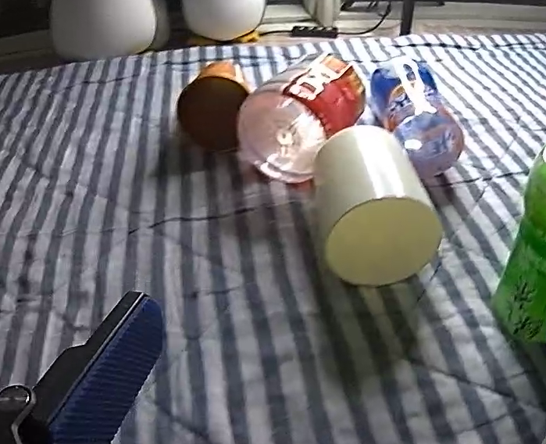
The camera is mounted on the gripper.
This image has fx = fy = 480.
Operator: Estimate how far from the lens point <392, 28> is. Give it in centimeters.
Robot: 66 cm
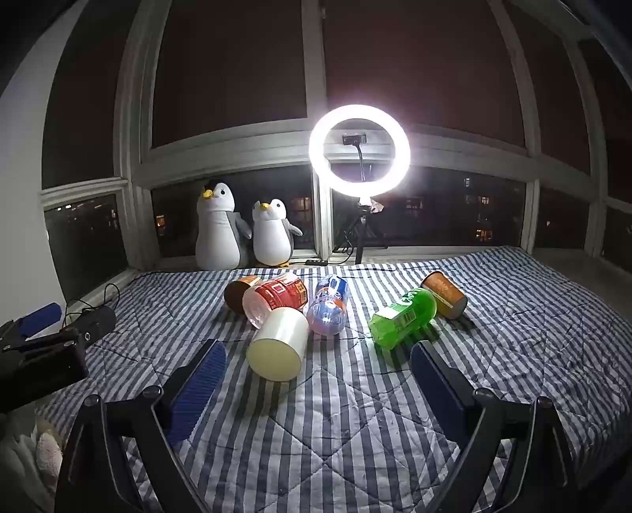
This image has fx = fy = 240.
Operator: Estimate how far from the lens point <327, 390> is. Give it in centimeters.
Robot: 29 cm
